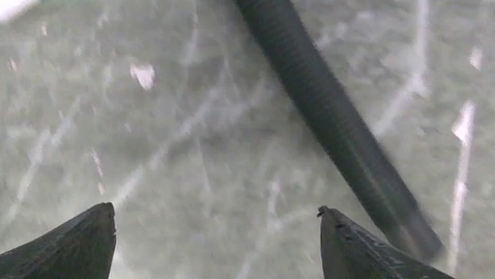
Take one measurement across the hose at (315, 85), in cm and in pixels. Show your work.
True size ≈ 2.3 cm
Endpoints: (291, 99), (333, 75)
Size in the image = √((333 − 291)² + (99 − 75)²) = 48 px
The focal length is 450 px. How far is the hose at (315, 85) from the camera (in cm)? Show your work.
Distance from the camera = focal length × true size ÷ size in the image = 450 × 2.3 ÷ 48 = 21.6 cm
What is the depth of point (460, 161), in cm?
24.7
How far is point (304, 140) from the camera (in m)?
0.236
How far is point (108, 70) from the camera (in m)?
0.220
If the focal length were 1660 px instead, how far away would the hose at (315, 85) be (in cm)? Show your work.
Distance from the camera = focal length × true size ÷ size in the image = 1660 × 2.3 ÷ 48 = 79.5 cm
